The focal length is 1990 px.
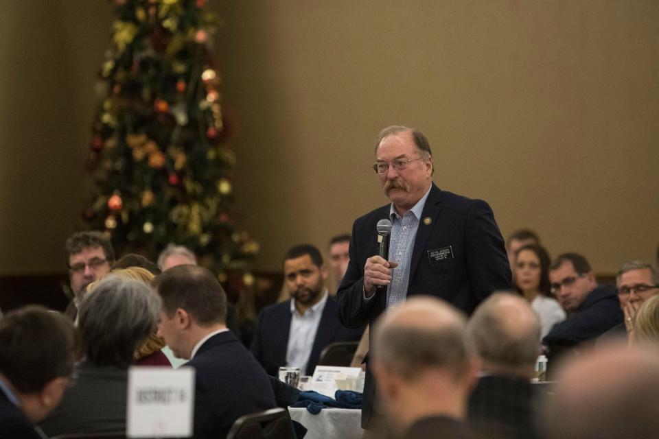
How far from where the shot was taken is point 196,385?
19.4ft

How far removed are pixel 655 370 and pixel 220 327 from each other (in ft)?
11.2

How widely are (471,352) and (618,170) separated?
381 inches

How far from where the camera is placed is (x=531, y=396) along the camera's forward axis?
14.4 ft

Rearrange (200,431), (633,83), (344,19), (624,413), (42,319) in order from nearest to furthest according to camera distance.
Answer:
(624,413)
(42,319)
(200,431)
(633,83)
(344,19)

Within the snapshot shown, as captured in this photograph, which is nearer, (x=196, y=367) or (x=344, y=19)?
(x=196, y=367)

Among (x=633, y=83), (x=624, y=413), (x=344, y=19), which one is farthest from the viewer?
(x=344, y=19)

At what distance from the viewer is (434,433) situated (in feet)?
11.4

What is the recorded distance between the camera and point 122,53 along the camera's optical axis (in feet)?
50.7

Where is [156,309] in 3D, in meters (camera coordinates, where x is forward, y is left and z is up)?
(5.68, 0.50, -0.26)

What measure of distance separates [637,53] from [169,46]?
384cm

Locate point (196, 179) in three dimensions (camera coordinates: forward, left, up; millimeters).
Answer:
(15586, 1043, 315)

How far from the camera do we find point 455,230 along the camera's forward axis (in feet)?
23.0

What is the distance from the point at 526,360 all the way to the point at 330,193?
12.1m

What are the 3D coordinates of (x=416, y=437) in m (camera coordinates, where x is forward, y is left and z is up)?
(3.49, -0.15, -0.38)

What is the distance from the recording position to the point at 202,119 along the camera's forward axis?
50.7 ft

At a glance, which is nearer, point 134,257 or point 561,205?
point 134,257

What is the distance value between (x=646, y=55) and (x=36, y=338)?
896cm

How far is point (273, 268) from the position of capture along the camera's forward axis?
17656mm

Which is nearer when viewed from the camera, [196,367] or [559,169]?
[196,367]

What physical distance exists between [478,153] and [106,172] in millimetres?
3296

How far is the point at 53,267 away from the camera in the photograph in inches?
707

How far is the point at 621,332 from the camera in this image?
32.0 ft
